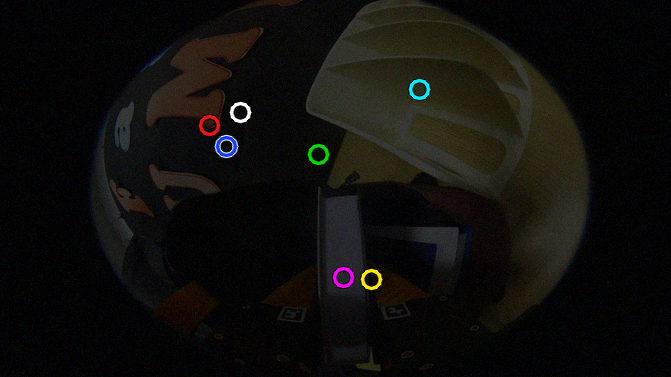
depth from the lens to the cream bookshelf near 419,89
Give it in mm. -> 217 millimeters
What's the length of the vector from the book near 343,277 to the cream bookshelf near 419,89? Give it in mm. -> 330 millimeters
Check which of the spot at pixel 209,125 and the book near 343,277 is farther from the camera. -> the spot at pixel 209,125
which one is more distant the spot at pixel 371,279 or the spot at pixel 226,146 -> the spot at pixel 226,146
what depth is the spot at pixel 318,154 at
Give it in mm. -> 515 millimeters
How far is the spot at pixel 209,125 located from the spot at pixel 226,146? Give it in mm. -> 85 millimeters
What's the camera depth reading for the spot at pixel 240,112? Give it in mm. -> 325 millimeters
